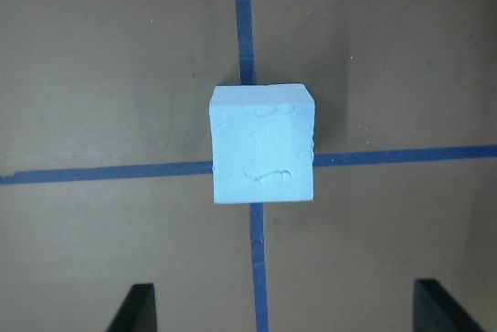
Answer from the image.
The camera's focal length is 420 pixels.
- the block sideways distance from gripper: Left 0.6 cm
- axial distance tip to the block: 7.0 cm
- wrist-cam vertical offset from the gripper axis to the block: Up 5.7 cm
